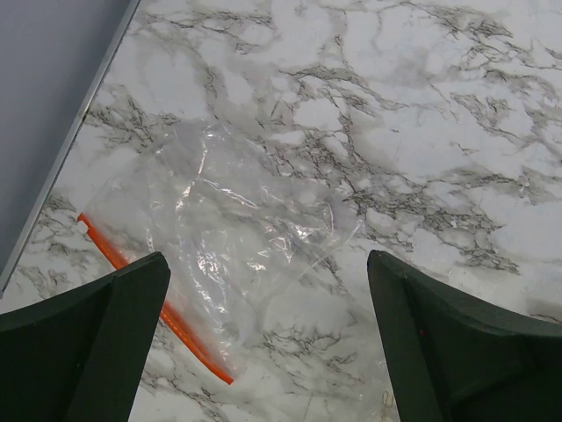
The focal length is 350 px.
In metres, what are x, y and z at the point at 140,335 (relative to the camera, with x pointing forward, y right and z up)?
(0.118, -0.050, -0.041)

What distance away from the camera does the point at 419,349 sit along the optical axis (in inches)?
3.83

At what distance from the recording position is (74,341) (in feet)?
0.27

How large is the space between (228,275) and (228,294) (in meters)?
0.02

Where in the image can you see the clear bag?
[237, 220]

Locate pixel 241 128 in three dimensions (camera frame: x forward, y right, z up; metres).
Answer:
(0.412, -0.051, 0.104)

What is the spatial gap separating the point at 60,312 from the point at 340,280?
340mm

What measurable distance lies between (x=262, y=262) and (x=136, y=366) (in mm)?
288

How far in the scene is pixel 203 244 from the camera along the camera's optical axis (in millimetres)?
407

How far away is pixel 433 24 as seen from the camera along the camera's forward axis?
0.41 meters

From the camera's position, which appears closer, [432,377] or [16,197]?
[432,377]

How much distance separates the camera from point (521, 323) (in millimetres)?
73

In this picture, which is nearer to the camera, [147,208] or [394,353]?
[394,353]

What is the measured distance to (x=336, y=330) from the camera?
393 millimetres

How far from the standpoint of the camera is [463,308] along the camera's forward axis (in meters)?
0.08

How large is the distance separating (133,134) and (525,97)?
46.8cm

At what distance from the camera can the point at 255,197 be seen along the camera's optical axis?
0.41 metres

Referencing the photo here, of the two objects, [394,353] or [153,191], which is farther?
[153,191]
